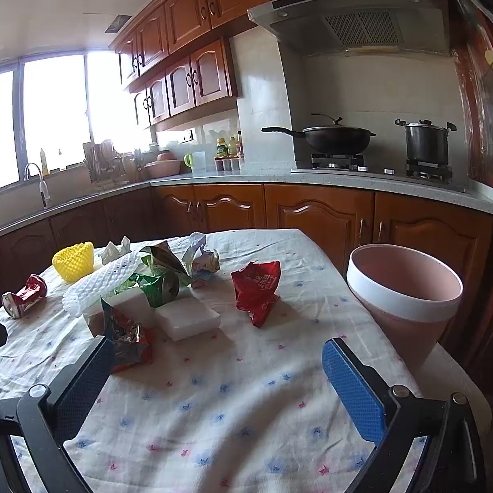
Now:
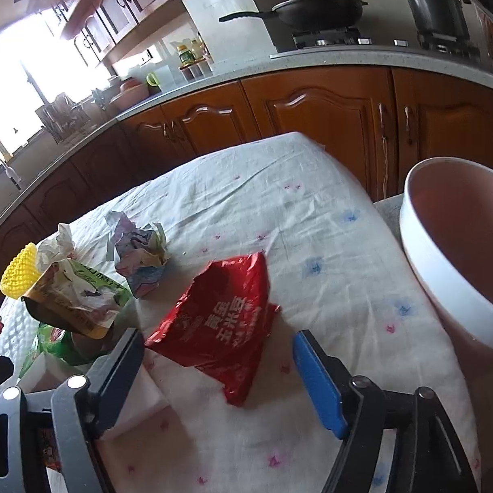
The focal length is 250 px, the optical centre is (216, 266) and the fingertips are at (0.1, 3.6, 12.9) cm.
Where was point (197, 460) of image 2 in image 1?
[235, 350]
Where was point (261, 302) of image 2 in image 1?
[277, 277]
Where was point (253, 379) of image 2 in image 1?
[267, 317]
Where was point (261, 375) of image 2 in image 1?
[271, 315]
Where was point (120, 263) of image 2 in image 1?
[196, 259]
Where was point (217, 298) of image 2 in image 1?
[256, 274]
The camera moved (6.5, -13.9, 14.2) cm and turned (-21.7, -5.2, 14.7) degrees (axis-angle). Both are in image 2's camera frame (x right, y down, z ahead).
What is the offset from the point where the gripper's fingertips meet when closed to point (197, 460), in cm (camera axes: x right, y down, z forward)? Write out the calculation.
In image 1: (235, 350)
Lens distortion: too large to triangulate
Depth ≈ 11.8 cm
Right of the camera ≈ -1.2 cm
Down from the camera ≈ 11.9 cm
Offset = (right, down, depth) - fingertips = (-1.2, 11.9, 11.8) - (0.1, 3.6, 12.9) = (-1.3, 8.3, -1.1) cm
Between the fingers? no
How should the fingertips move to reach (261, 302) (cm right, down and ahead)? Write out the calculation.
In image 1: (277, 277)
Lens distortion: small
Corrected for the turn = (277, 277) rotated by (21.7, 5.2, -14.7) degrees = (295, 158)
Parallax in y = 158 - 302 = -144 px
Pixels from centre = 158 - 266 = -108 px
Depth = (focal length · move down - pixels from centre · move ahead) / parallax = (250 · (-13.9) - (-108) · 14.2) / (-144) = (-3475 - (-1533.6)) / (-144) = -1941.4 / (-144) = 13.5 cm
Right of the camera = (x - centre x) · depth / focal length = (261 - 216) · 13.5 / 250 = 2.4 cm
Down from the camera = (y - centre y) · depth / focal length = (302 - 266) · 13.5 / 250 = 1.9 cm
Offset = (right, down, depth) - fingertips = (2.4, 1.9, 13.5) - (0.1, 3.6, 12.9) = (2.3, -1.7, 0.6) cm
Between the fingers? maybe
